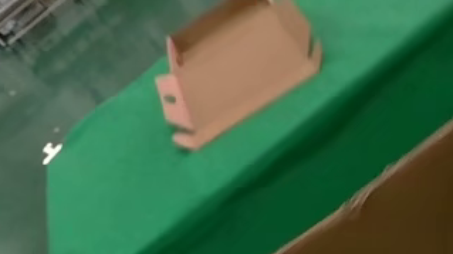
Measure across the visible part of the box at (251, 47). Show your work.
Actual size ≈ 29.5 cm
Endpoints: (162, 105), (302, 16)
Apparent size = √((302 - 162)² + (105 - 16)²) = 166 px
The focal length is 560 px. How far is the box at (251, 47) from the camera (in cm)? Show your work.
Depth = focal length · actual size / apparent size = 560 · 29.5 / 166 = 99.5 cm
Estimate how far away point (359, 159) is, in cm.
81.5
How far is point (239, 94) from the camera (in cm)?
96.5
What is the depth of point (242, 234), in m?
0.82
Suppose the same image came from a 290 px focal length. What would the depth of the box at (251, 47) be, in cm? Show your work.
Depth = focal length · actual size / apparent size = 290 · 29.5 / 166 = 51.5 cm
